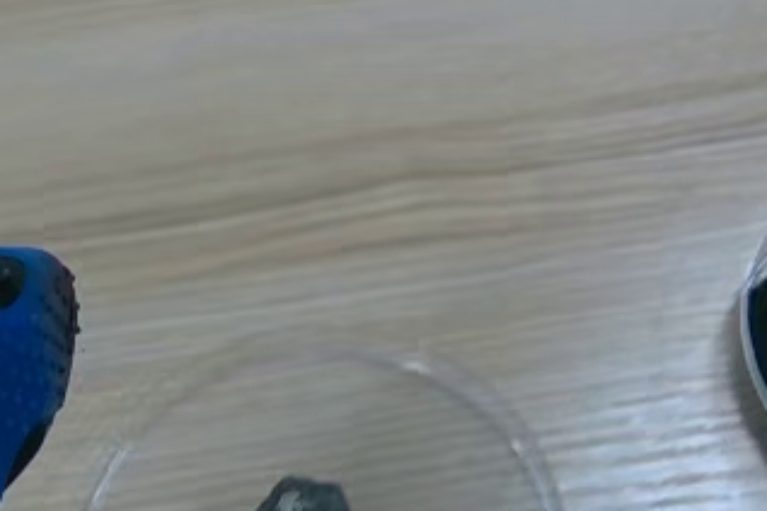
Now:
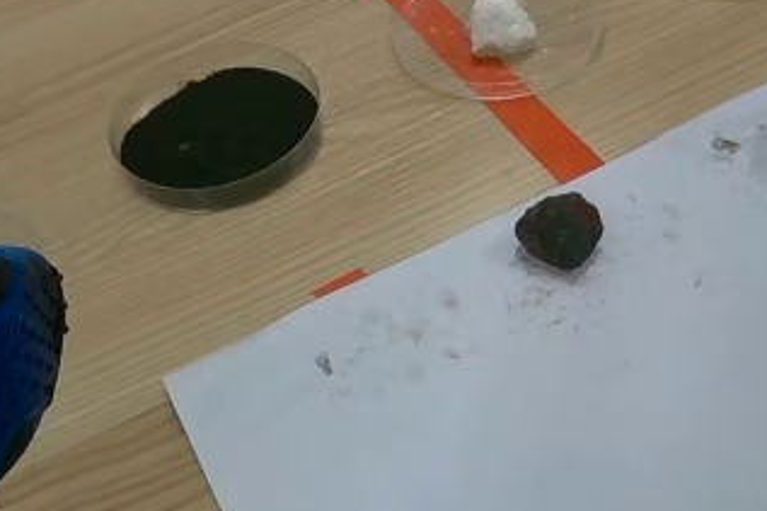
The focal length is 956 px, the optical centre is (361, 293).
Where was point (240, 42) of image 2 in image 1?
out of view
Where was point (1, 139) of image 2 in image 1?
[476, 215]
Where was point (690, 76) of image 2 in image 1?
out of view
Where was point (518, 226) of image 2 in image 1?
out of view
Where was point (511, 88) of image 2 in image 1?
out of view
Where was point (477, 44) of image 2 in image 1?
out of view
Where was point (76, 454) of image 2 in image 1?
out of view
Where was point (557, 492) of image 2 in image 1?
out of view
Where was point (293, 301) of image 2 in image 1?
out of view
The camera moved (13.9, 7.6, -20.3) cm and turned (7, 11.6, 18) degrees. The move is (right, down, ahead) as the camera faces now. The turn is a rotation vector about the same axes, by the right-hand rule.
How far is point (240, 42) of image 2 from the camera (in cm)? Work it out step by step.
Same point in image 1: out of view, so can't triangulate
Estimated depth ≈ 43.7 cm
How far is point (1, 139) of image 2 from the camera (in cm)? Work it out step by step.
Same point in image 1: (476, 215)
Lens distortion: small
Corrected for the turn = (476, 215) rotated by (-7, -11.6, -18) degrees = (273, 329)
Parallax in x = 273 − 1 = 272 px
Pixels from centre = 273 − 361 = -88 px
Depth = (focal length × move right − pixels from centre × move ahead) ÷ parallax = (956 × 13.9 − (-88) × (-20.3)) ÷ 272 = (13288.4 − 1786.4) ÷ 272 = 11502 ÷ 272 = 42.3 cm
